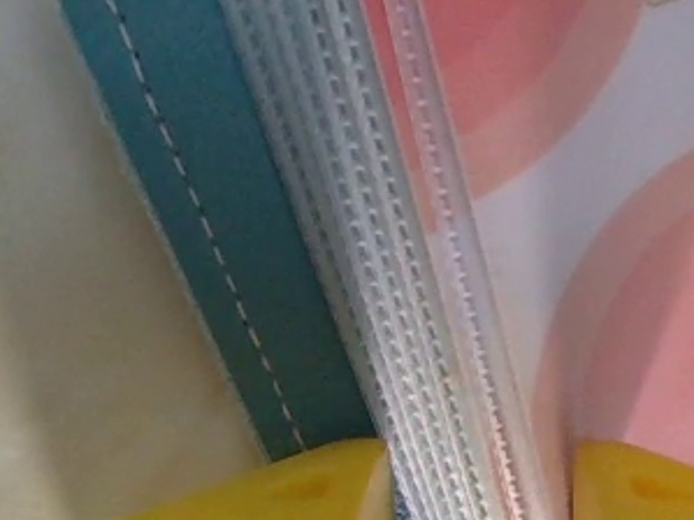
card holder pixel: <175, 145>
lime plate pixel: Not visible
